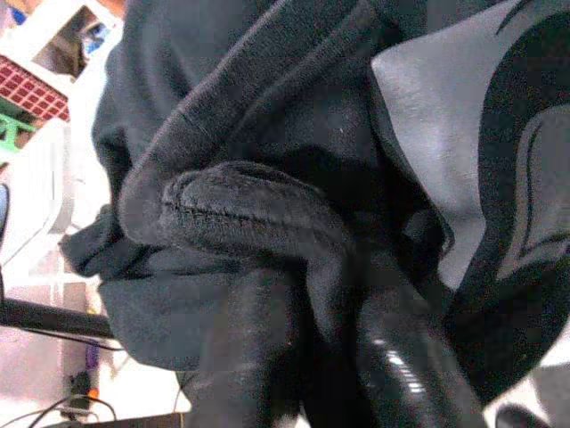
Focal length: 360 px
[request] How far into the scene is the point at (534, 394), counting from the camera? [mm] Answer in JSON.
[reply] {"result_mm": 625}
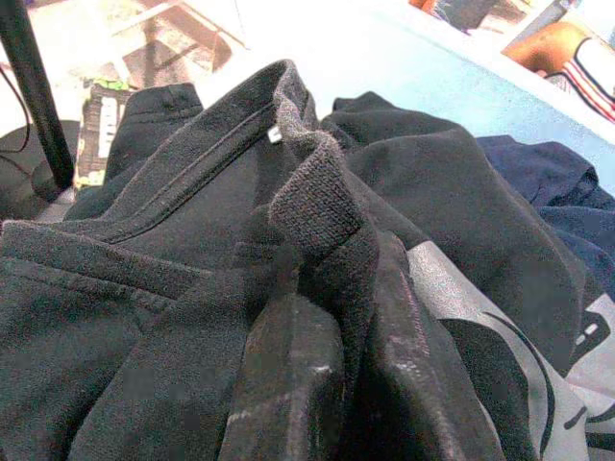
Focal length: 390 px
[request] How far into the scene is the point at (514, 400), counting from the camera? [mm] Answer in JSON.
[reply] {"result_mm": 83}
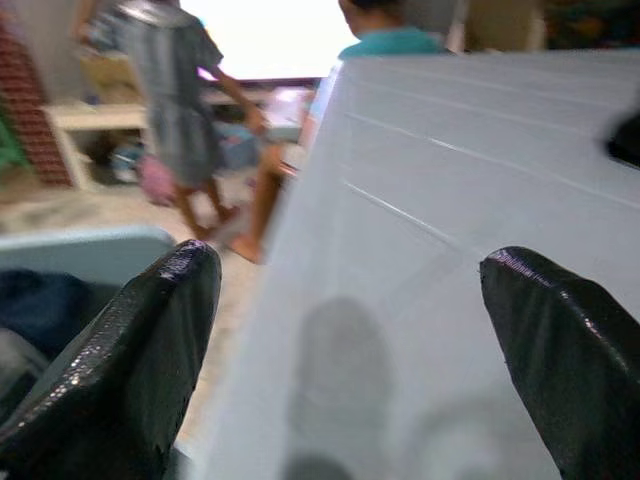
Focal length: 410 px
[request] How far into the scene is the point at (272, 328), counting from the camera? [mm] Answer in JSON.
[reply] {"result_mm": 152}
